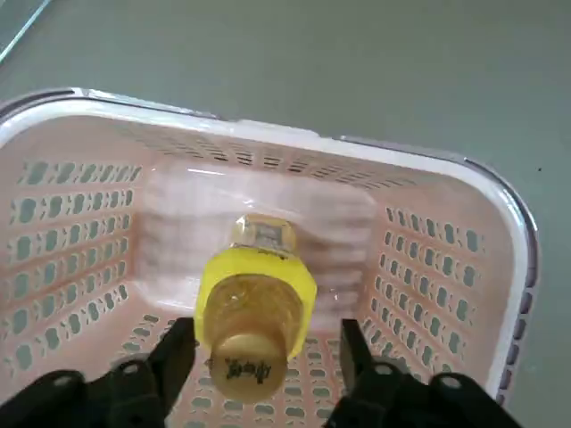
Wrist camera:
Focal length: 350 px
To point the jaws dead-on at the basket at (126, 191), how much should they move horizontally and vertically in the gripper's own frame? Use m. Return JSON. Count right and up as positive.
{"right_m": -0.134, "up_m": 0.056}
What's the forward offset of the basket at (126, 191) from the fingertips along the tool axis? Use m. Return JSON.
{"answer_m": 0.149}
